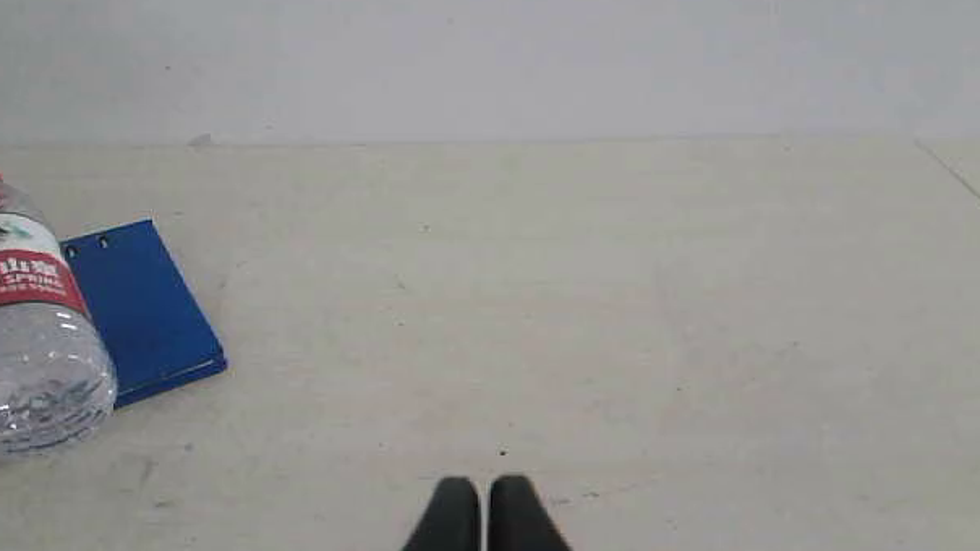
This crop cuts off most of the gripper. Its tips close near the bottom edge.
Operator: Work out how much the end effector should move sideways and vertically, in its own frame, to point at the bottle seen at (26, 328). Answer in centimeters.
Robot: 19.2 cm left, 5.0 cm down.
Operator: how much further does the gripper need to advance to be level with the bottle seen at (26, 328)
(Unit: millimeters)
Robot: 216 mm.
